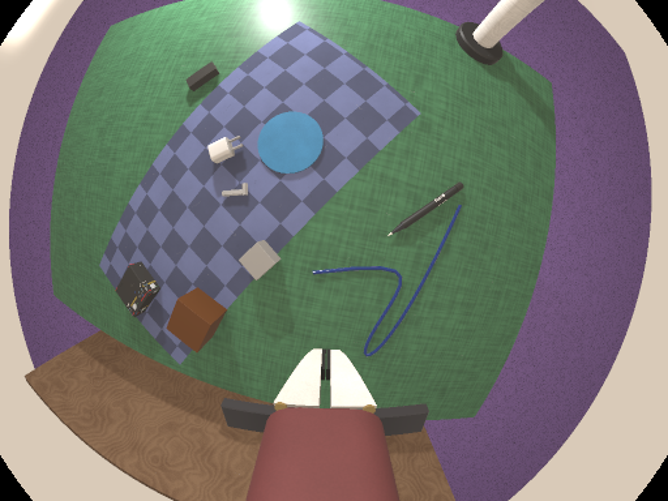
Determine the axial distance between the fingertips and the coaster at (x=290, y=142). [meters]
0.183 m

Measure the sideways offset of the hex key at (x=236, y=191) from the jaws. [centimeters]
left by 11.9 cm

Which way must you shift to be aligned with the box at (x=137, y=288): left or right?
left

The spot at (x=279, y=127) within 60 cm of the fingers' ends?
yes

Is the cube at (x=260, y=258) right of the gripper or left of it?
left

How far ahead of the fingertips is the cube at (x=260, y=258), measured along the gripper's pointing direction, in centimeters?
14.8 cm

